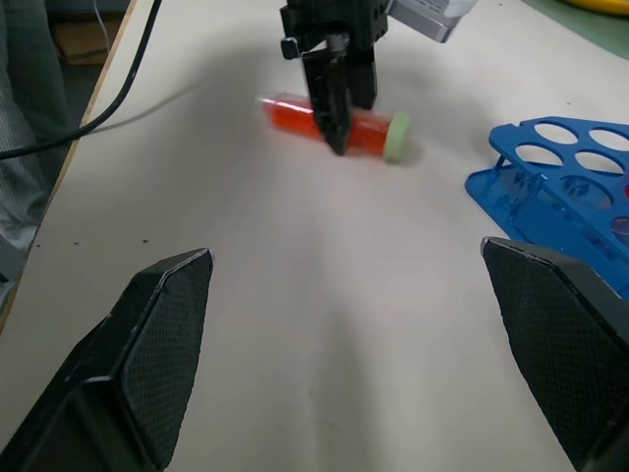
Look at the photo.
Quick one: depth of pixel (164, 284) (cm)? 7.2
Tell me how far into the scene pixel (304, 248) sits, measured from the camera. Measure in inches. 8.6
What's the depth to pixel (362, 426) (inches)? 6.1
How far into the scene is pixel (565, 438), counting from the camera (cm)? 6.9
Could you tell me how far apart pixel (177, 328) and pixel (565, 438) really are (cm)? 7.4
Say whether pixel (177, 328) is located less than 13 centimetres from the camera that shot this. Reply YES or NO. YES.
